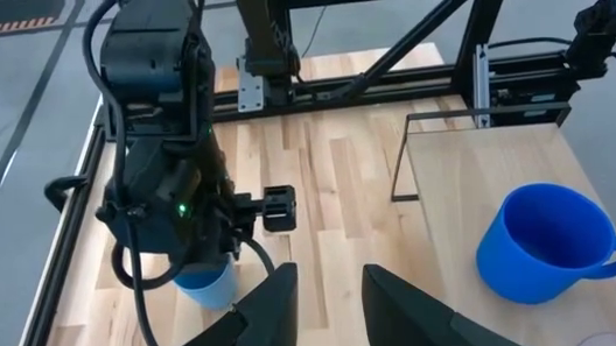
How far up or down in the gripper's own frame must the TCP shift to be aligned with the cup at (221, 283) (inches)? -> down by 7.6 in
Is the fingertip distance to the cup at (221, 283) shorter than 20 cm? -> no
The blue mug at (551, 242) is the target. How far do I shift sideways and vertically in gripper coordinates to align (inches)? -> right by 9.4 in / down by 3.8 in
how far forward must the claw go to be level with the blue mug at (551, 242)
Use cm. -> 24.0 cm
